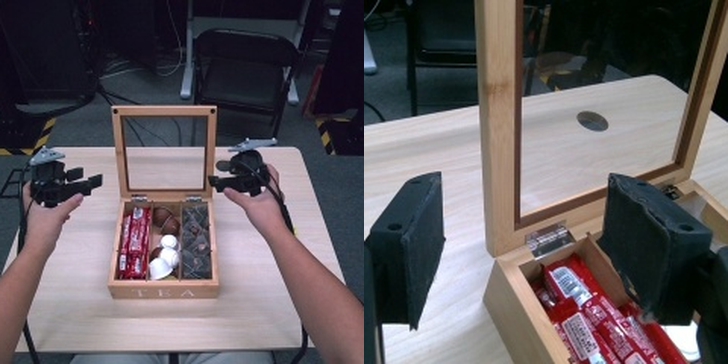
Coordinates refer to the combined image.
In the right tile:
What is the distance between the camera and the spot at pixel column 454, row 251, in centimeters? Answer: I'd say 30.9 cm.
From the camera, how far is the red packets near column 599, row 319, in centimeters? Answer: 23.2 cm, roughly.
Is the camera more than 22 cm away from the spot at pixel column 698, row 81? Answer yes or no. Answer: yes
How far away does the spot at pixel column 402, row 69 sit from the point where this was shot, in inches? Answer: Depth: 61.7 in.
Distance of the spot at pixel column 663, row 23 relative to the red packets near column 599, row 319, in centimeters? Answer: 21.6 cm
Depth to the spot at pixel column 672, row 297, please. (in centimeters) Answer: Its depth is about 8.0 cm.
